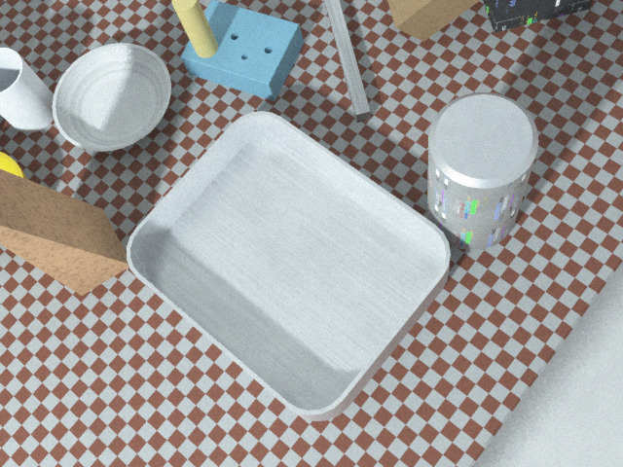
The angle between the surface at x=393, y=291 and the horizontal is 0°.
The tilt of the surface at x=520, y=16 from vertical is 0°.
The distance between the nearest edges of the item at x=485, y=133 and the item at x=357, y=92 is 8 centimeters.
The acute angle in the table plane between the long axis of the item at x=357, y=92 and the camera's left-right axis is 78°.
